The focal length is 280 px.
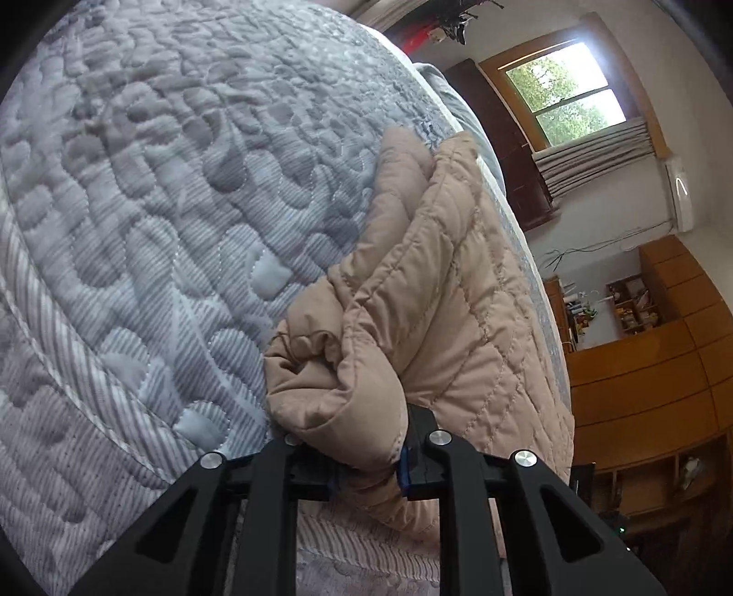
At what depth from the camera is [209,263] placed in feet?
0.266

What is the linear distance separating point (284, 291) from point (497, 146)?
2.695 m

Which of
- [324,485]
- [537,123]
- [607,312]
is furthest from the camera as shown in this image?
[607,312]

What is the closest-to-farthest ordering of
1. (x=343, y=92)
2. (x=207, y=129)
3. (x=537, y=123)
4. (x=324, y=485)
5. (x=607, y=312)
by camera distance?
(x=324, y=485), (x=207, y=129), (x=343, y=92), (x=537, y=123), (x=607, y=312)

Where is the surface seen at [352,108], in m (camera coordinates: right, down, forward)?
(-0.011, -0.155, 0.173)

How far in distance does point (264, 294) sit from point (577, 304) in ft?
11.211

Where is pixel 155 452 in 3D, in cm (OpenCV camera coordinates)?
(-6.0, 4.0, 5.6)

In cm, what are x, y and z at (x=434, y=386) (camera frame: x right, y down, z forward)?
(3.1, 3.4, 12.4)

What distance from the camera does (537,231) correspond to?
7.914 ft

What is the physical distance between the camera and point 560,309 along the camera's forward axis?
7.507 ft

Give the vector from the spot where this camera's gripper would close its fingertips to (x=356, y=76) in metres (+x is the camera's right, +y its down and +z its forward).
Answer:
(-0.010, -0.256, 0.065)

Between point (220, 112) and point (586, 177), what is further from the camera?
point (586, 177)

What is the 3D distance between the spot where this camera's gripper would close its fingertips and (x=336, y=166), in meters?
0.117

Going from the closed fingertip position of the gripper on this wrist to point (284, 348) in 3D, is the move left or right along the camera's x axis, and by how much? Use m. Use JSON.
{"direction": "left", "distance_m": 0.028}

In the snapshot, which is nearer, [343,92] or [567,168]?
[343,92]

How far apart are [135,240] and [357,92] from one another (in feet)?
0.713

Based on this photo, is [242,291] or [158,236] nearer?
[158,236]

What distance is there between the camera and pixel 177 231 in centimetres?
7.4

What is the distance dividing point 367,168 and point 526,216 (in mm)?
2763

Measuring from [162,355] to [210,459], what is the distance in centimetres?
3.3

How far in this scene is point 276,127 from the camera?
114 millimetres

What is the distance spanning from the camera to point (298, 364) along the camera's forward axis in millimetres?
91

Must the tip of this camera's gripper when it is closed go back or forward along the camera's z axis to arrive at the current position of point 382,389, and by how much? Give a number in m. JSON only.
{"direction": "back", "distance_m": 0.051}

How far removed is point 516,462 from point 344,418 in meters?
0.050

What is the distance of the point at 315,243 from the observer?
0.118 m

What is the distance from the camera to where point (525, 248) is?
0.639m

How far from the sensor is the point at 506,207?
0.602 metres
